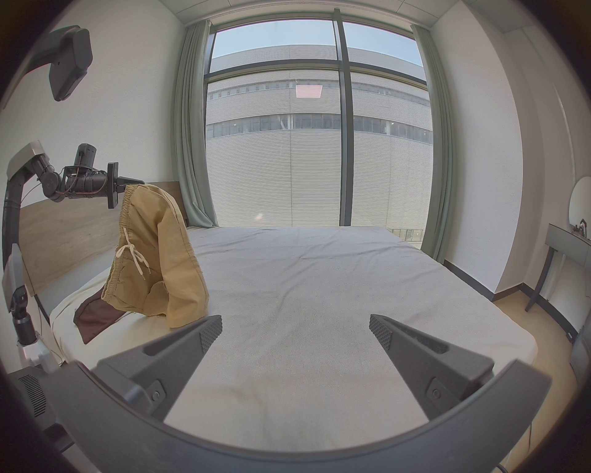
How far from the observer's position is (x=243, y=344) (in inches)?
13.55

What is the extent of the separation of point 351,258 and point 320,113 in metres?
1.38

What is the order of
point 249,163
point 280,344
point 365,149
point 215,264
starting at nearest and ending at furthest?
point 280,344 < point 215,264 < point 365,149 < point 249,163

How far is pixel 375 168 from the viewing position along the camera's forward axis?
1.32 meters

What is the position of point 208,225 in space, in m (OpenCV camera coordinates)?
(-0.837, -0.107, 1.437)

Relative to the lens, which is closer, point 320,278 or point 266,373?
point 266,373

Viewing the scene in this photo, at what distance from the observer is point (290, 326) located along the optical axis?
0.40 metres

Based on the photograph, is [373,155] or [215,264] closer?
[215,264]

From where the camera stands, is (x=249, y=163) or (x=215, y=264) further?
(x=249, y=163)

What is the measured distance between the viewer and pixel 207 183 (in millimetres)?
1347

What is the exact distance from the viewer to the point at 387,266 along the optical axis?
695mm

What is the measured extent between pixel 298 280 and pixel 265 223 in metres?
1.07

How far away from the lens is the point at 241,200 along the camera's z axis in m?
1.53

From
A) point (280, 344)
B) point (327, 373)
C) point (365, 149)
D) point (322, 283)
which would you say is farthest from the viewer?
point (365, 149)

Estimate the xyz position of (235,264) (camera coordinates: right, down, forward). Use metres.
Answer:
(-0.291, 0.137, 0.753)

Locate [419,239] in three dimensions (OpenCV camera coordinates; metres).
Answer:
(1.359, 0.027, 1.480)

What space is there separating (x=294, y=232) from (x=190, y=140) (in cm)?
130.2

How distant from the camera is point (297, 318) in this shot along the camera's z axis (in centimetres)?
43.1

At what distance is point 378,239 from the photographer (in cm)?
107.0

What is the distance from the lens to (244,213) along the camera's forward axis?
1.56m

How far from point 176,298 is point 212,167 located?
1480mm

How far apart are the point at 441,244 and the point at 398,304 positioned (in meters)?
1.40

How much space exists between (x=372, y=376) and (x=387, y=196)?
152.1 centimetres
